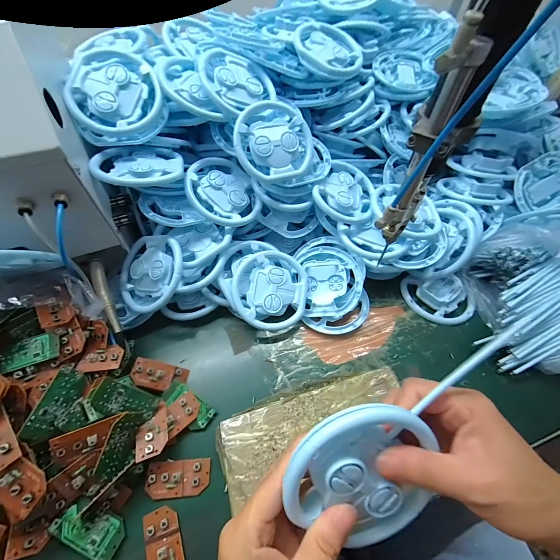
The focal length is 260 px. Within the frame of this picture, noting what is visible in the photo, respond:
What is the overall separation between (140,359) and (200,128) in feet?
1.122

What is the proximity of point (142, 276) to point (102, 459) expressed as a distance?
19.4cm

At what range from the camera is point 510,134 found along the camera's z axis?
0.383 meters

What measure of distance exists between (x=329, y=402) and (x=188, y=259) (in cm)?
24.8

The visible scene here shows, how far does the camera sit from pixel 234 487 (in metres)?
0.243

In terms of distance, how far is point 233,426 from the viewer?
272 mm

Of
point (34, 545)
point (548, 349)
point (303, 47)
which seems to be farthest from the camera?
point (303, 47)

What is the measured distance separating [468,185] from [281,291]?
32.7 cm

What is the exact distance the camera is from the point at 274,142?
33.8 centimetres

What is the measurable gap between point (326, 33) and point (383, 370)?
1.602 feet

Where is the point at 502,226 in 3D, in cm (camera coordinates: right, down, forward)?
(32.3, -7.8, 38.3)

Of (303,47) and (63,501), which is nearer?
(63,501)

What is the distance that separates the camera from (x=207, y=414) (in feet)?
0.963

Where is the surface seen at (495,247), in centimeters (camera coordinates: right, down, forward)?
(30.6, -4.6, 37.5)

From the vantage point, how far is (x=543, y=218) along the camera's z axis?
34.6cm

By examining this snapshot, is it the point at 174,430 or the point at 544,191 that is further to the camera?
the point at 544,191

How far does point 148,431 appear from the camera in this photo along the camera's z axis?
265 millimetres

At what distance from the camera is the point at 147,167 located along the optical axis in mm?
308

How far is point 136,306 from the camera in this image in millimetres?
333

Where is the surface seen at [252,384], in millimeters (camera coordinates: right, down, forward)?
(-34, 126, 318)

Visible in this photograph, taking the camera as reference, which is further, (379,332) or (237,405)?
(379,332)

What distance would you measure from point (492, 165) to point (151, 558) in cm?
62.1

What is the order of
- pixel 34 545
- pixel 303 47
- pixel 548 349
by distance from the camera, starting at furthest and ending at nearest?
pixel 303 47, pixel 548 349, pixel 34 545
